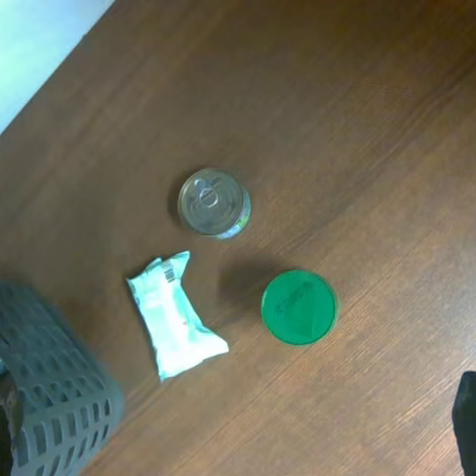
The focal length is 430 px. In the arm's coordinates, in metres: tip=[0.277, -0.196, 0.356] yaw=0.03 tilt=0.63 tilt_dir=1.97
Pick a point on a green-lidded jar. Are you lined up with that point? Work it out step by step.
Green-lidded jar: pixel (300, 304)
Going straight down, the gripper lands at: (325, 327)
Offset right in the image: about -0.020 m
Offset up in the image: about 0.020 m
Image right, in the arm's axes = (cos(yaw), sin(yaw)) = (cos(0.03), sin(0.03)) = (1.000, 0.030)
Image up, in the arm's axes = (-sin(yaw), cos(yaw)) = (-0.030, 1.000)
Move = offset right * image right + offset up * image up = -0.020 * (1.000, 0.030) + 0.020 * (-0.030, 1.000) = (-0.021, 0.019) m
Goal = tip + move = (0.277, -0.196) + (-0.021, 0.019) = (0.256, -0.177) m
Distance to move = sqrt((-0.021)^2 + 0.019^2) = 0.028 m
Lined up (within 0.02 m)? 0.028 >= 0.02, so no
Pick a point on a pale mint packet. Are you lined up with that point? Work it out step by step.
Pale mint packet: pixel (185, 343)
Going straight down, the gripper lands at: (325, 327)
Offset right in the image: about -0.149 m
Offset up in the image: about -0.022 m
Image right, in the arm's axes = (cos(yaw), sin(yaw)) = (cos(0.03), sin(0.03)) = (1.000, 0.030)
Image up, in the arm's axes = (-sin(yaw), cos(yaw)) = (-0.030, 1.000)
Move = offset right * image right + offset up * image up = -0.149 * (1.000, 0.030) + (-0.022) * (-0.030, 1.000) = (-0.148, -0.026) m
Goal = tip + move = (0.277, -0.196) + (-0.148, -0.026) = (0.129, -0.222) m
Distance to move = sqrt((-0.148)^2 + (-0.026)^2) = 0.150 m
Lined up (within 0.02 m)? 0.150 >= 0.02, so no
